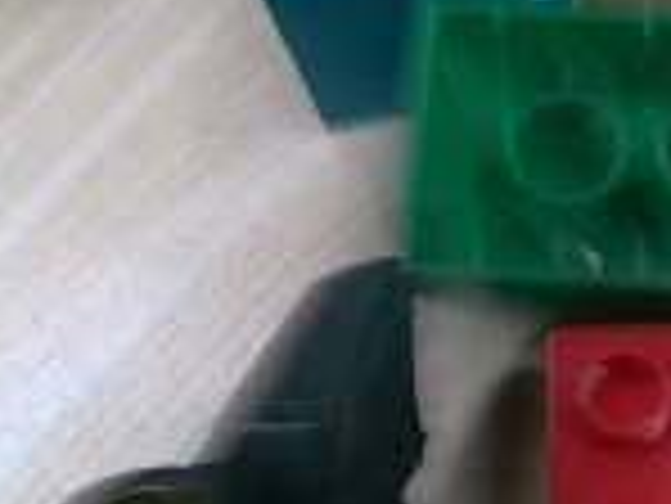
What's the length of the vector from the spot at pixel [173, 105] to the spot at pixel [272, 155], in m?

Close to 0.016 metres.

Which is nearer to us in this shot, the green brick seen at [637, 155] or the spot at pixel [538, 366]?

Looks like the green brick seen at [637, 155].

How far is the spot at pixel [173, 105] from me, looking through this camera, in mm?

About 141 millimetres from the camera.

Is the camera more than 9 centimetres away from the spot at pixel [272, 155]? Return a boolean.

true

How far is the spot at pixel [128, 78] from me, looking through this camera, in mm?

Around 144 millimetres.

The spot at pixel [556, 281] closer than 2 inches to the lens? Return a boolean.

false

